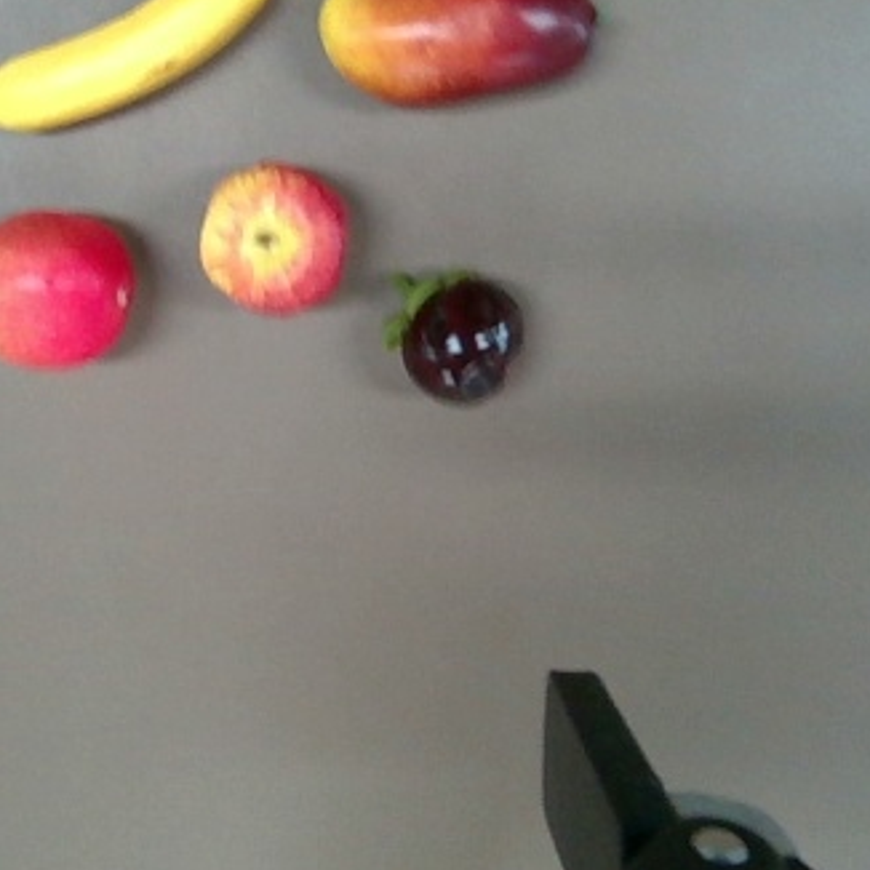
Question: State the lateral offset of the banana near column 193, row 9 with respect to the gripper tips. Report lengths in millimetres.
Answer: 41 mm left

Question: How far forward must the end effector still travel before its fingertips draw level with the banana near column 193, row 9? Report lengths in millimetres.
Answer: 320 mm

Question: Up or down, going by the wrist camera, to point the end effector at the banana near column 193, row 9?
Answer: up

